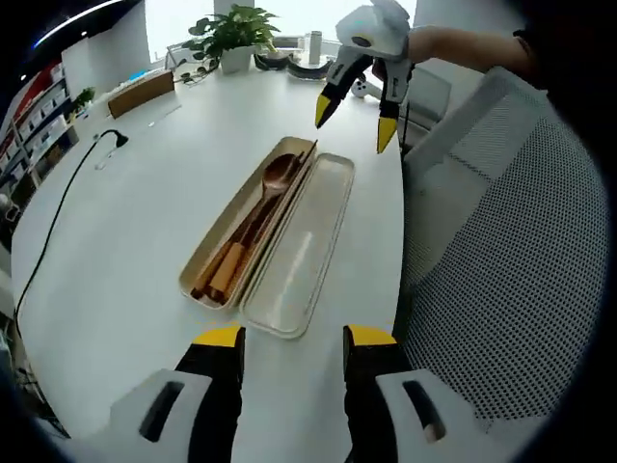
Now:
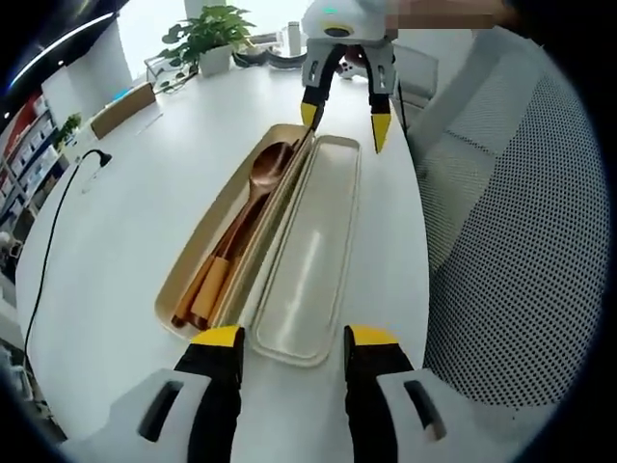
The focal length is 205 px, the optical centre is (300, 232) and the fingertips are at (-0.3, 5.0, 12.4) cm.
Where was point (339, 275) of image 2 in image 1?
[320, 270]
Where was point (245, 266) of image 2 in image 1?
[257, 254]
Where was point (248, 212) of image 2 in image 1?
[261, 209]
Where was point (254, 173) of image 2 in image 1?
[266, 177]
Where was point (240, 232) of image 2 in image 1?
[255, 224]
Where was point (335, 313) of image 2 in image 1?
[313, 299]
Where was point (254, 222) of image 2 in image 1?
[267, 217]
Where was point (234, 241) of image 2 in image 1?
[250, 231]
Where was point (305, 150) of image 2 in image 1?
[308, 164]
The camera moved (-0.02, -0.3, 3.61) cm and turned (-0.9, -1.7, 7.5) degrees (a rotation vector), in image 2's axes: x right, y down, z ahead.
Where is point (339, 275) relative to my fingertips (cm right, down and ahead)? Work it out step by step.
In image 1: (320, 270)
Lens distortion: small
Corrected for the turn = (320, 270) rotated by (0.9, 1.7, -7.5) degrees = (331, 263)
Shift in y = 263 - 275 = -12 px
Pixels from centre = 263 - 232 = 31 px
Depth = (focal length * move down - pixels from centre * move ahead) / shift = (205 * (-0.3) - 31 * 3.61) / (-12) = (-61.5 - 111.91) / (-12) = -173.41 / (-12) = 14.5 cm
Right of the camera ≈ 2.9 cm
Down from the camera ≈ 3.1 cm
From the fingertips = (right, down, depth) - fingertips = (2.9, 3.1, 14.5) - (-0.3, 5.0, 12.4) = (3.2, -1.9, 2.1) cm
Would the fingertips close on that exact spot? no
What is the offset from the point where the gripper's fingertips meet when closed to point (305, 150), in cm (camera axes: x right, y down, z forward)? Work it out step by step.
In image 1: (308, 164)
Lens distortion: small
Corrected for the turn = (308, 164) rotated by (0.9, 1.7, -7.5) degrees = (305, 159)
Shift in y = 159 - 150 = 9 px, too small to triangulate
Depth ≈ 20.5 cm
Right of the camera ≈ 0.5 cm
Down from the camera ≈ -8.7 cm
From the fingertips = (right, down, depth) - fingertips = (0.5, -8.7, 20.5) - (-0.3, 5.0, 12.4) = (0.8, -13.7, 8.1) cm
Would the fingertips close on that exact spot? no
